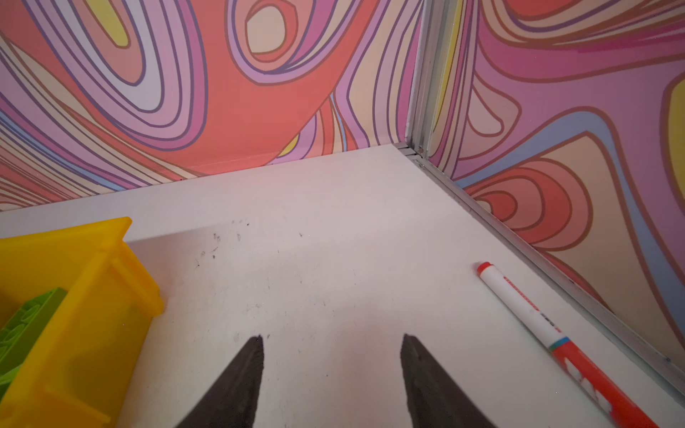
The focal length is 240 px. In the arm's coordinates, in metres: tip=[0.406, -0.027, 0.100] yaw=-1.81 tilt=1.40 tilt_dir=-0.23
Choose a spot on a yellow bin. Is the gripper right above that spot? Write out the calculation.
Yellow bin: pixel (67, 388)
Spot straight below the gripper: (336, 427)
Offset right in the picture ≈ -0.134 m
Offset up in the picture ≈ 0.003 m
Picture right, in the arm's axes = (cos(yaw), sin(yaw)) = (cos(-1.81), sin(-1.81)) = (-0.237, -0.972)
Picture up, in the arm's axes = (-sin(yaw), cos(yaw)) = (0.972, -0.237)
Move = offset right * picture right + offset up * picture up = -0.134 * (-0.237, -0.972) + 0.003 * (0.972, -0.237) = (0.035, 0.130) m
New position = tip + move = (0.406, -0.027) + (0.035, 0.130) = (0.441, 0.103) m
Length of the move = sqrt(0.035^2 + 0.130^2) = 0.135 m
Lined up (within 0.02 m)? 0.135 >= 0.02, so no
